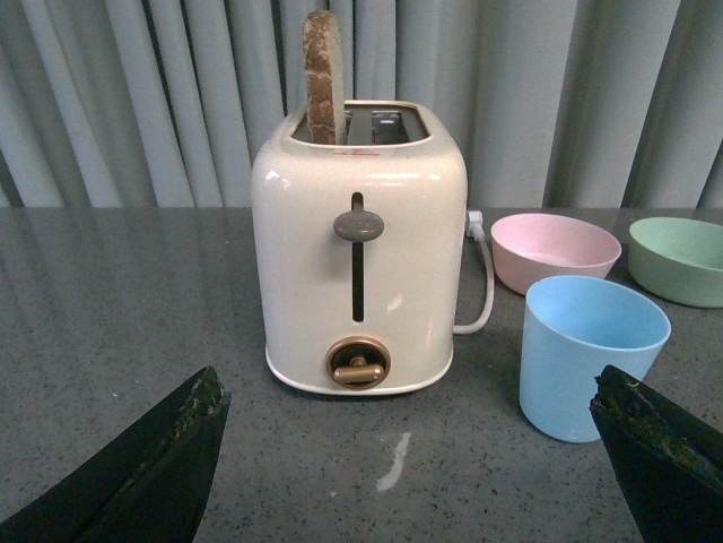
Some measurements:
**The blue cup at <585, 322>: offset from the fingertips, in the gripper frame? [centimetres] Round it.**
14 centimetres right, 10 centimetres down and 16 centimetres forward.

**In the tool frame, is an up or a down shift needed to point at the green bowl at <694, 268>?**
Down.

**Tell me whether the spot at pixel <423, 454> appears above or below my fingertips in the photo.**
Below.

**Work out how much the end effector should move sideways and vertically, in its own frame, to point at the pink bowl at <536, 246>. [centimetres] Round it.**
18 centimetres right and 14 centimetres down.

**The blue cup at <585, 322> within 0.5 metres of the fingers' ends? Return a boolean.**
True

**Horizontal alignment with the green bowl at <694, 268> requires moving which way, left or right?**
Right.

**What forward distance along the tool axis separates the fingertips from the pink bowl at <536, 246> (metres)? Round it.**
0.36 metres.

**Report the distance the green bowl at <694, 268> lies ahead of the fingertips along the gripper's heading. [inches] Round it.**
10 inches.

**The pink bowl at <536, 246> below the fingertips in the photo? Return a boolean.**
False.

